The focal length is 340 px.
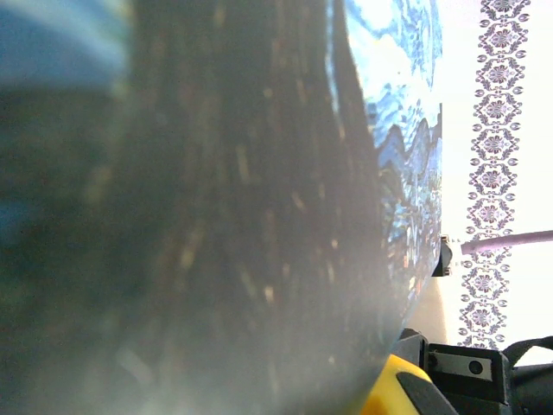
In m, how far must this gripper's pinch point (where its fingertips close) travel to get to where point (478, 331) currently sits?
0.628

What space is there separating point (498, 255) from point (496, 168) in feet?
0.486

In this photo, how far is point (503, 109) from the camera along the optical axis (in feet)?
1.868

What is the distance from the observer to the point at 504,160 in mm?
568

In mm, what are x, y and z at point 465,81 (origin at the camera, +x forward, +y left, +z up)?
(593, -343, 227)

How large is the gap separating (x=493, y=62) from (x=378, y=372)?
0.689 meters

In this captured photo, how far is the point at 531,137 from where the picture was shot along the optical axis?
55.3 centimetres

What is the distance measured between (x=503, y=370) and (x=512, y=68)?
0.597m

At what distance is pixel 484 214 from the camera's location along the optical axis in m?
0.578

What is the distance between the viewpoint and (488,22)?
57.9 cm

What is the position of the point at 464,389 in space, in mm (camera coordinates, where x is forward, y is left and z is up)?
(159, -92, -85)

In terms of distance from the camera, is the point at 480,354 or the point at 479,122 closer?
the point at 480,354

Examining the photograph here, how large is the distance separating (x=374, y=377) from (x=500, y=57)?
696mm

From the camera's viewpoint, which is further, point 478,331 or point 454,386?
point 478,331

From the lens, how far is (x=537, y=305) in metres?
0.547

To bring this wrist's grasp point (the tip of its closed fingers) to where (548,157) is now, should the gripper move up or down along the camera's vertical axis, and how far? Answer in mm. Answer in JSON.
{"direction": "up", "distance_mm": 119}

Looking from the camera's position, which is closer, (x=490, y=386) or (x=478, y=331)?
(x=490, y=386)

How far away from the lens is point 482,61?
1.912 ft

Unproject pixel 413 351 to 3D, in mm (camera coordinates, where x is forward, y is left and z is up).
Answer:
(147, -62, -62)

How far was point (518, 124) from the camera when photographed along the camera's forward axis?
56.0 cm

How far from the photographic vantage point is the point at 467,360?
16.2 centimetres

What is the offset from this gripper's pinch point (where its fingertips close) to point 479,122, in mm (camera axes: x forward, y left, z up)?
(490, -361, 187)

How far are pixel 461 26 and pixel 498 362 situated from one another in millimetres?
638

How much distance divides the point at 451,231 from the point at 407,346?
1.725ft
